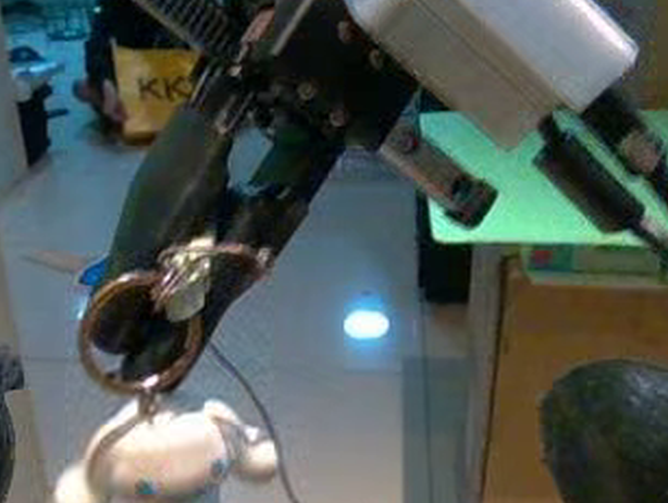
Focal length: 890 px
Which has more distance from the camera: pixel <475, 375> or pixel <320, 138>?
My answer is pixel <475, 375>.

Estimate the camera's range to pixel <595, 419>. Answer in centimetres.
The depth is 9 centimetres.

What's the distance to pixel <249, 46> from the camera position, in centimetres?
It's 20 centimetres away.

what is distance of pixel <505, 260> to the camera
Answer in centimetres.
Roughly 97 centimetres from the viewpoint.

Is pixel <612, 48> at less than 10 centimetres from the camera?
nope

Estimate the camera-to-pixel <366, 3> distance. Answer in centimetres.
The depth is 14 centimetres.

